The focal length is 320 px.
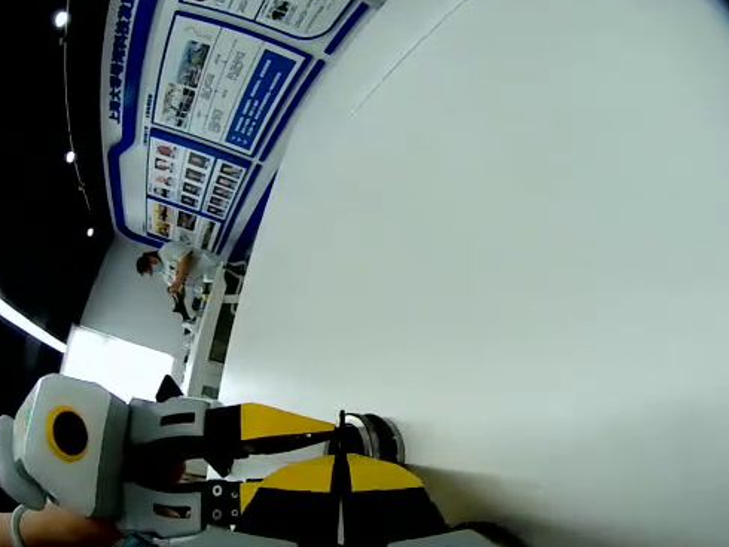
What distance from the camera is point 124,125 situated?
6.656 feet

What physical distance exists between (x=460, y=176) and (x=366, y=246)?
0.090 m

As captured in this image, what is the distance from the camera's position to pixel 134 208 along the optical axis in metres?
3.044

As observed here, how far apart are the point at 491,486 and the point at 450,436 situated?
0.028 metres

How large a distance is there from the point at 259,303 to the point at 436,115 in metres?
0.377

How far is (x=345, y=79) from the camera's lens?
569mm

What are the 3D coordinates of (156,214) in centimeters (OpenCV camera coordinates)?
(-246.0, -78.1, 316.4)

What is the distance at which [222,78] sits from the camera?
5.933 ft

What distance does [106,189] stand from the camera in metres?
2.725

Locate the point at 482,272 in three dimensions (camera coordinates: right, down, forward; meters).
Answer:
(0.050, -0.001, 0.127)

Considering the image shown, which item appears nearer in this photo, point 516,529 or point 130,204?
point 516,529

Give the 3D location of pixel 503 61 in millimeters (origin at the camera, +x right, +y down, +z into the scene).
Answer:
(91, -138, 155)

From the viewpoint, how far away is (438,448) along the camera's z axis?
11.0 cm

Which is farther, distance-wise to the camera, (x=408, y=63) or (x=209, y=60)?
(x=209, y=60)

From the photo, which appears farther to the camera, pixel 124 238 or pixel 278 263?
pixel 124 238

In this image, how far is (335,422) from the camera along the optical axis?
17.8 cm

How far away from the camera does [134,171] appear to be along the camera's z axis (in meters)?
2.544

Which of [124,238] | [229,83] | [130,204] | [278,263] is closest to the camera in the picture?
[278,263]

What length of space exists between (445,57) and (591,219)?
0.721ft

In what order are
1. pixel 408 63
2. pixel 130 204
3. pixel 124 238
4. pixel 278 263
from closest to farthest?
1. pixel 408 63
2. pixel 278 263
3. pixel 130 204
4. pixel 124 238

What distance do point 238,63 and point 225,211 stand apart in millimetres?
1773

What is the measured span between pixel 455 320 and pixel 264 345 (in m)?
0.302

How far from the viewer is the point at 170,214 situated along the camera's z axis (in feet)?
10.371
